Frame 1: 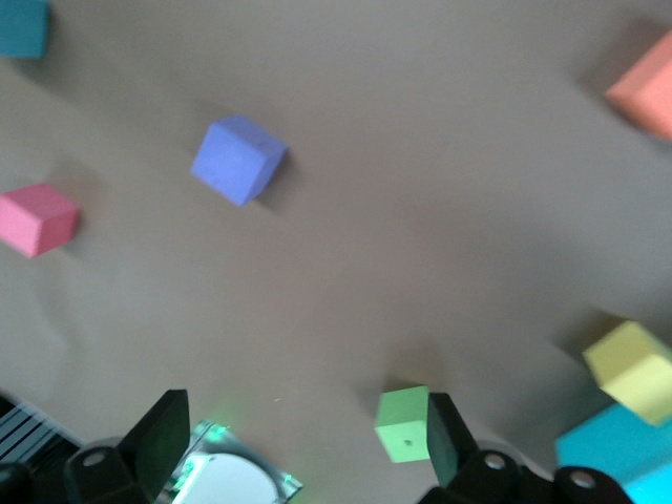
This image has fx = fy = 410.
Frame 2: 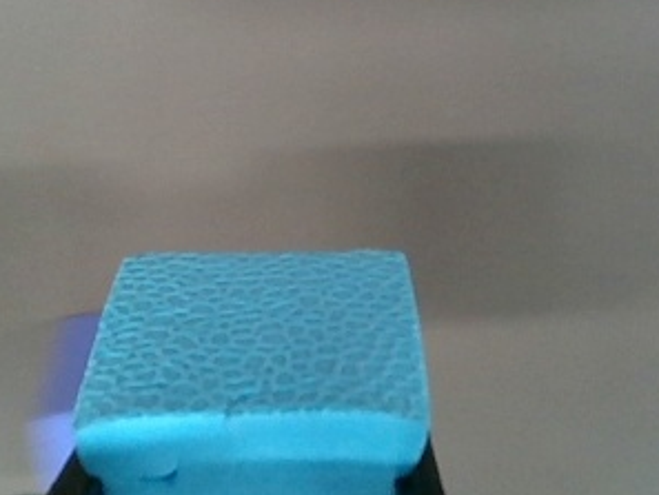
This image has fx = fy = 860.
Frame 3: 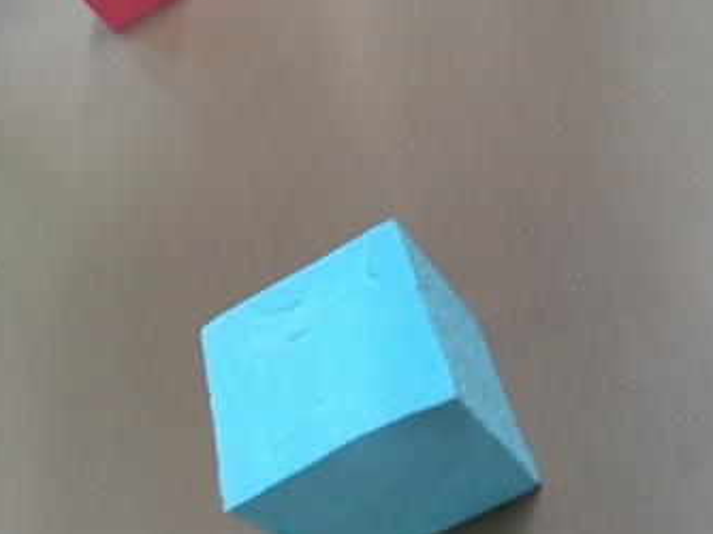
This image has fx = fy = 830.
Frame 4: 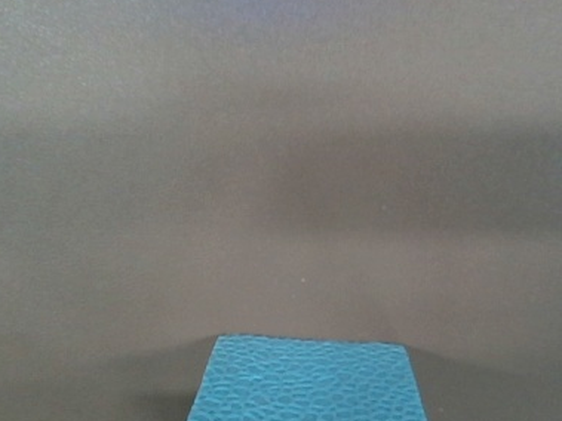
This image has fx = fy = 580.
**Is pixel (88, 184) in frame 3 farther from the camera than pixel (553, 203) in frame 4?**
yes

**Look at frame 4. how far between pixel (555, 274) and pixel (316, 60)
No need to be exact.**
about 10 centimeters

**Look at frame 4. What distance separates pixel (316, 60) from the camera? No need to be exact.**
about 16 centimeters

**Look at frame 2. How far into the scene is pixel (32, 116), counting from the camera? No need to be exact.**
about 29 centimeters

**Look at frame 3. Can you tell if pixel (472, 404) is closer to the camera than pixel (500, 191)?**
yes

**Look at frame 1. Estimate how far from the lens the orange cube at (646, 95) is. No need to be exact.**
about 30 centimeters

